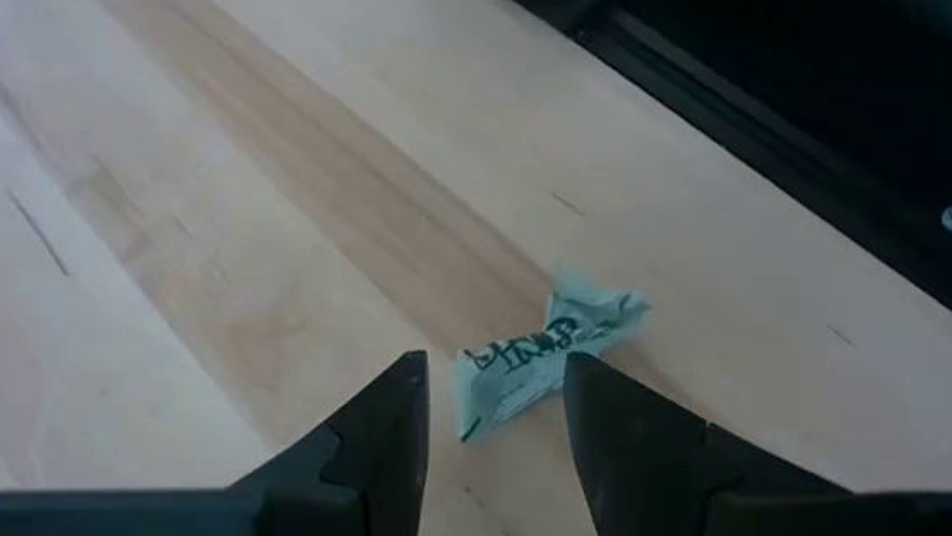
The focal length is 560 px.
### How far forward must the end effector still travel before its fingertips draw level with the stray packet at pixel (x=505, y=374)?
0.9 cm

